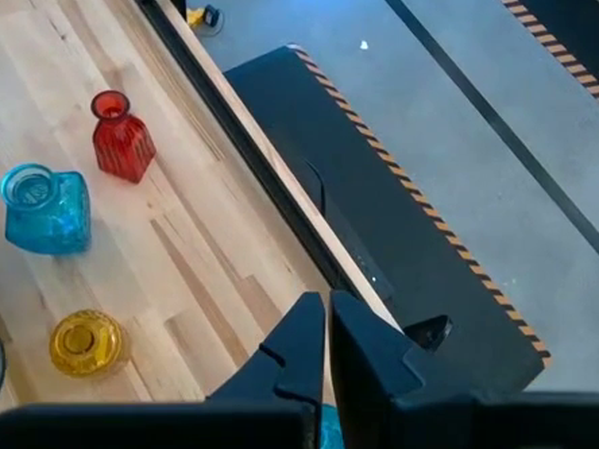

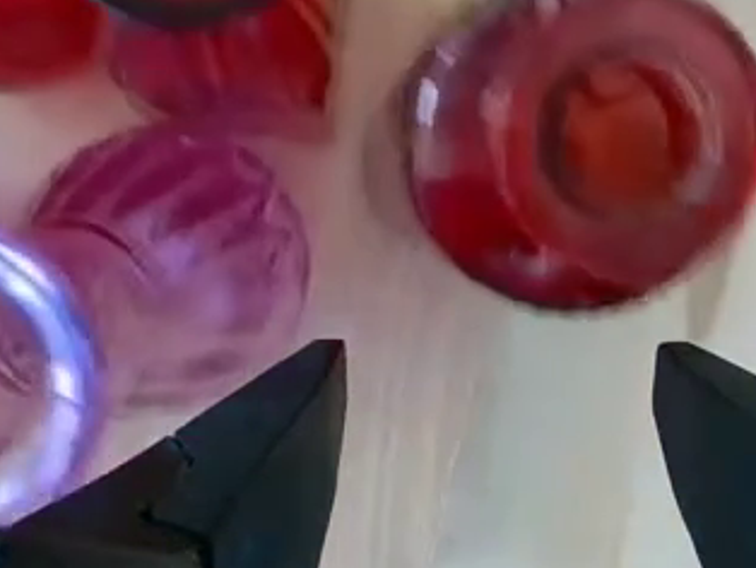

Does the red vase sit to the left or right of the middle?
Right.
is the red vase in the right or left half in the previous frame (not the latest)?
Left.
